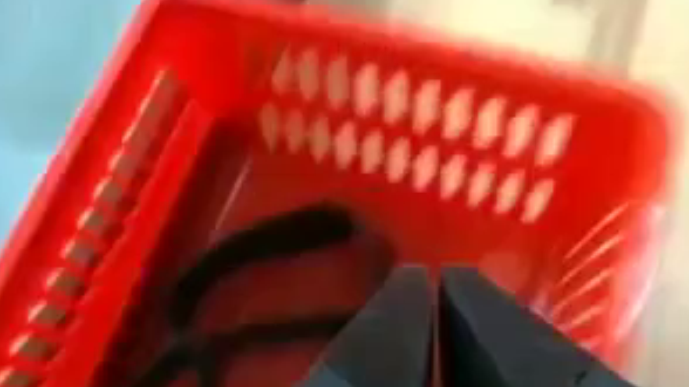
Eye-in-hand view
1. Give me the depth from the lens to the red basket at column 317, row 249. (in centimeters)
18.0
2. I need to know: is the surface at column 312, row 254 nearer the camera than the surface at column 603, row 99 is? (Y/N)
N
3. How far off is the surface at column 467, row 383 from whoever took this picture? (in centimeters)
8.4
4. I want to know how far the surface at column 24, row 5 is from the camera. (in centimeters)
135.9
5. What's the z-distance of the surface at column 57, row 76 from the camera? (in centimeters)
128.8
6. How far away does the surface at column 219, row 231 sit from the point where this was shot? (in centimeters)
18.7
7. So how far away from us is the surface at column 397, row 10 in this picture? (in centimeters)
22.0
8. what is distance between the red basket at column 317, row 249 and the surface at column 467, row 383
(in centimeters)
9.8
